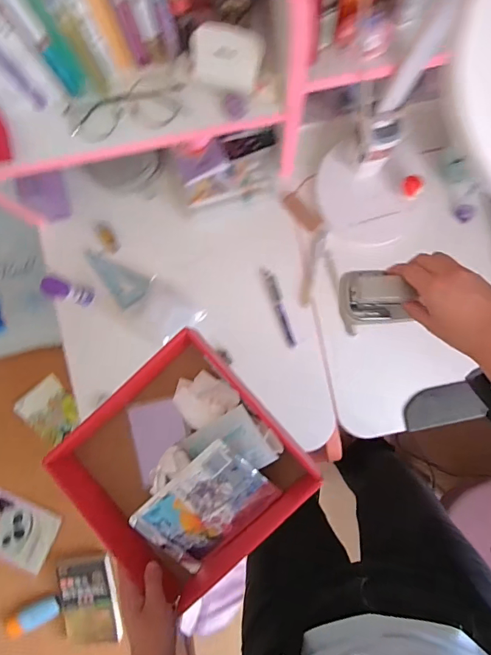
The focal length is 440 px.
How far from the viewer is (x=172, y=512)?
0.469 m

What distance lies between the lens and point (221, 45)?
49.5 cm

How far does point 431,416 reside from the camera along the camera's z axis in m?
0.693

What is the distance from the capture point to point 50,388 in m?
0.898

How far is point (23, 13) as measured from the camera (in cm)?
42.9

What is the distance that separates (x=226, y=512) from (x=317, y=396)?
0.945ft

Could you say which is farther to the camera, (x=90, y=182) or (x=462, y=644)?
(x=90, y=182)

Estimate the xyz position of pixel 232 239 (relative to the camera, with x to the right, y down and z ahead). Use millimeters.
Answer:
(-19, -135, 702)

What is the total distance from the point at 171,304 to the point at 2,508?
585 mm

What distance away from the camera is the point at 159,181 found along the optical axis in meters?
0.701

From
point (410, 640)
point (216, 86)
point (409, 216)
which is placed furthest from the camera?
point (409, 216)

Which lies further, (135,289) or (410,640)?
(135,289)

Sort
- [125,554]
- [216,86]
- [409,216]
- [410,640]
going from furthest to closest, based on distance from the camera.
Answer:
[409,216]
[216,86]
[125,554]
[410,640]

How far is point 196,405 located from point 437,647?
32.9cm

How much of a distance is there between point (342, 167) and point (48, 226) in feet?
1.514

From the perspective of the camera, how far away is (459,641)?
1.264 feet

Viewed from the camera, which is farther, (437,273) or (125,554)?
(125,554)

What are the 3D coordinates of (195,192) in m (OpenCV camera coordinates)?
(-0.073, -0.201, 0.686)

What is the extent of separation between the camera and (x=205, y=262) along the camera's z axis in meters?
0.699

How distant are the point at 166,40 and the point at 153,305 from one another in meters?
0.335

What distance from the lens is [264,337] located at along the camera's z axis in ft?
2.308

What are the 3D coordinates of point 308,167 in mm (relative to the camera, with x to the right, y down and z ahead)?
(100, -249, 703)

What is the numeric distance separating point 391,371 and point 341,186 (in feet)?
0.987
